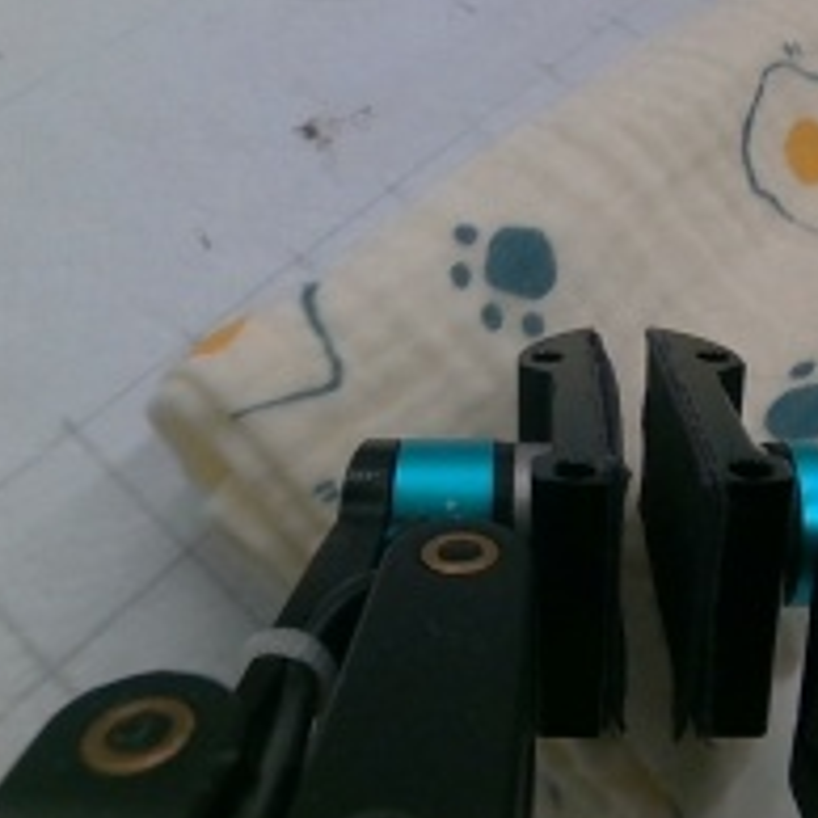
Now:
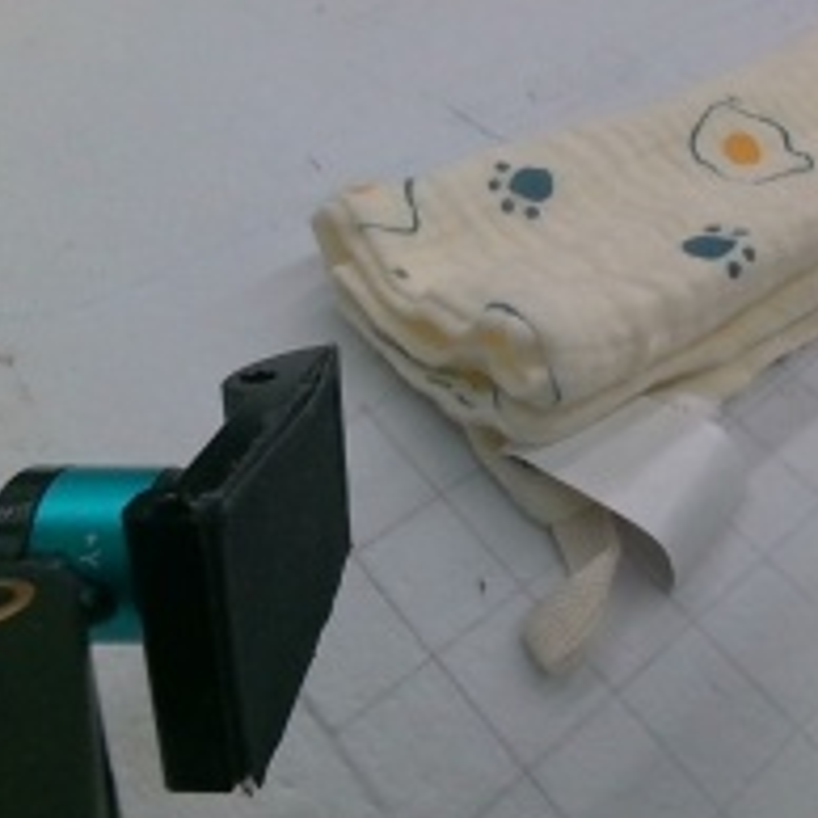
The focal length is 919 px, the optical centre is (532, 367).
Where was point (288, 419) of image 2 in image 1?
on the gripper
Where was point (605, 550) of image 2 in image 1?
hidden
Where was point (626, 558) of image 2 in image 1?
hidden
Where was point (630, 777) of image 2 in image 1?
out of view
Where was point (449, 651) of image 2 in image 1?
hidden
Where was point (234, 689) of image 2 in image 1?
on the gripper
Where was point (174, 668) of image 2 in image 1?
on the gripper
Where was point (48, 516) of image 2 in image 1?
on the gripper
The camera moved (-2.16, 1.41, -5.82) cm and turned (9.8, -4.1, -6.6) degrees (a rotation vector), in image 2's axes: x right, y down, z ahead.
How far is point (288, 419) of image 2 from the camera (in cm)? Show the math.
Match in image 1: it moves with the camera, so can't triangulate
Depth ≈ 8.6 cm
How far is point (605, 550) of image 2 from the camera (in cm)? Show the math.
Match in image 1: hidden, so can't triangulate
Depth ≈ 16.2 cm
